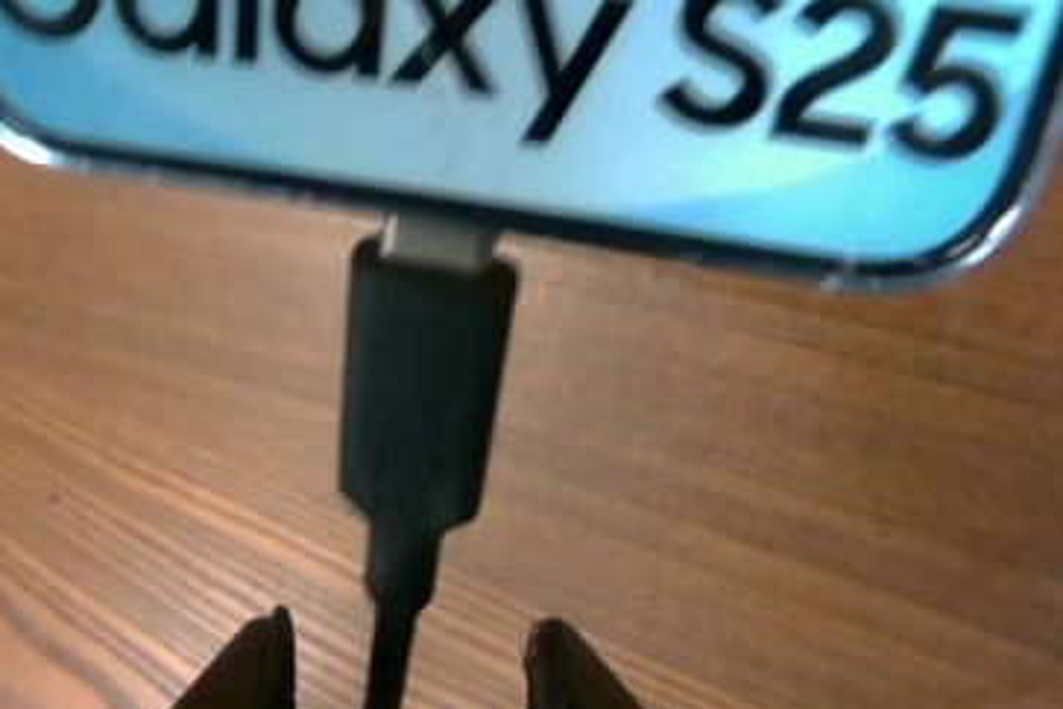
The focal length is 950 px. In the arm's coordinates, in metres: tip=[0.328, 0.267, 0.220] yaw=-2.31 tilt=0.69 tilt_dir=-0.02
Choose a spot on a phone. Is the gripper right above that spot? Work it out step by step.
Phone: pixel (672, 21)
Going straight down, the gripper lands at: (765, 475)
Gap right in the picture ≈ 0.033 m, after correcting for the viewing angle (in raw pixels, the point is left of the landing spot)
Gap up in the picture ≈ 0.049 m
Picture right, in the arm's axes = (cos(yaw), sin(yaw)) = (cos(-2.31), sin(-2.31)) = (-0.674, -0.739)
Picture up, in the arm's axes = (-sin(yaw), cos(yaw)) = (0.739, -0.674)
Move = gap right × picture right + gap up × picture up = 0.033 × (-0.674, -0.739) + 0.049 × (0.739, -0.674) = (0.014, -0.057) m
Goal = tip + move = (0.328, 0.267) + (0.014, -0.057) = (0.342, 0.210) m
Distance to move = √(0.014² + (-0.057)²) = 0.059 m
Lined up (within 0.02 m)? 0.059 ≥ 0.02, so no
